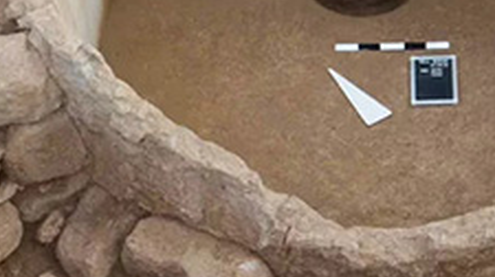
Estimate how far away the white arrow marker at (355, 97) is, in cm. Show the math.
Edges: (327, 69), (391, 116)
Real size across the line of sight ≈ 26.1 cm
Size in pixels = √((391 − 327)² + (116 − 69)²) = 79 px
Focal length ≈ 1570 px
Depth = focal length × real size / size in pixels = 1570 × 26.1 / 79 = 518.7 cm
